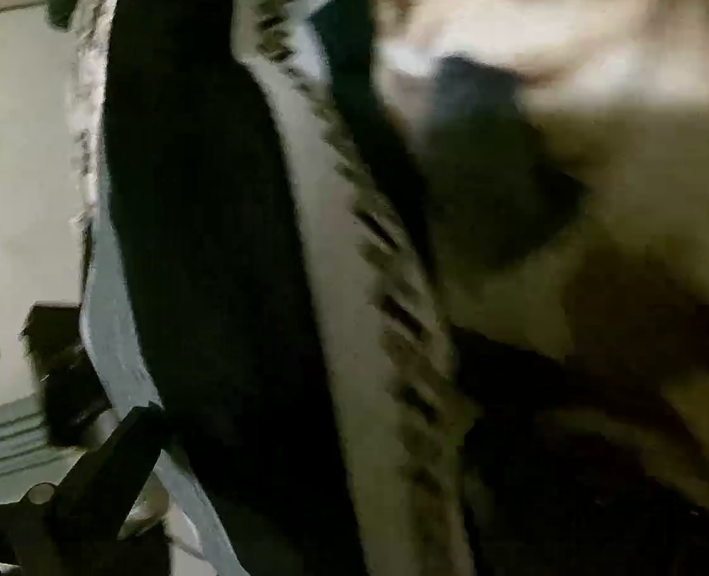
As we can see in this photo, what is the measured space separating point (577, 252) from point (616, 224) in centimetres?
1.2

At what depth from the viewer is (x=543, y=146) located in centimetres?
7.9

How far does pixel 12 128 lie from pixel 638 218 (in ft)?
5.390

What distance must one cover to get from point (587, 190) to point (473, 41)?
0.151 ft

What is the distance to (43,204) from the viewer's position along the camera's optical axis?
3.578 feet

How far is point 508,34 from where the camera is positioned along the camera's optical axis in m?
0.074

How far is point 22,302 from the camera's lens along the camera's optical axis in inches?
43.43

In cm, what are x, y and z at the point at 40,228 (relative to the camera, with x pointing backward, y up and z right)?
(-110.6, 23.6, -117.2)

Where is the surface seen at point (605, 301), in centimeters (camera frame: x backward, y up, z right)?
(-7.7, -0.3, 5.9)

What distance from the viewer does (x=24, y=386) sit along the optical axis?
1.140 metres

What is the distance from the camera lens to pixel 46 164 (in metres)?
1.056

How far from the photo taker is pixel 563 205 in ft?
0.263

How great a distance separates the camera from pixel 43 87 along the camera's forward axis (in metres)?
0.940

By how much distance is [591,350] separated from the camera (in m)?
0.083

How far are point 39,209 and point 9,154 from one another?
256 millimetres

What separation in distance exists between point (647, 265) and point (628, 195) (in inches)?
0.61

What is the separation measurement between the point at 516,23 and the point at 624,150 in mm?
38

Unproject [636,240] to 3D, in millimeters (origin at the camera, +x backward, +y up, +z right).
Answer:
(-68, 11, 61)
